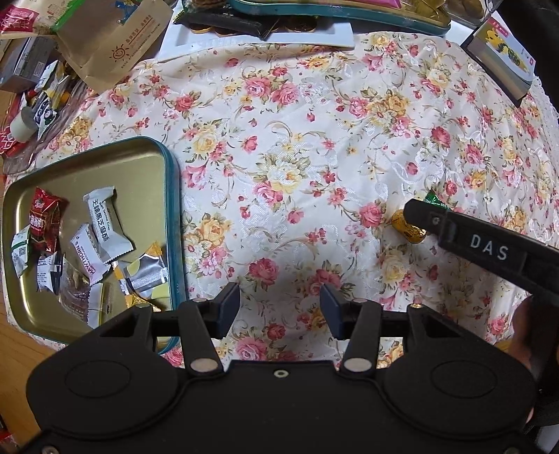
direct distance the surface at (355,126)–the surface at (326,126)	3.0 cm
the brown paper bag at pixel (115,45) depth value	20.4 cm
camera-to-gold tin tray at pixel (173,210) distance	21.8 cm
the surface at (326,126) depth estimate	24.2 cm
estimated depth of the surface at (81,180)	24.1 cm
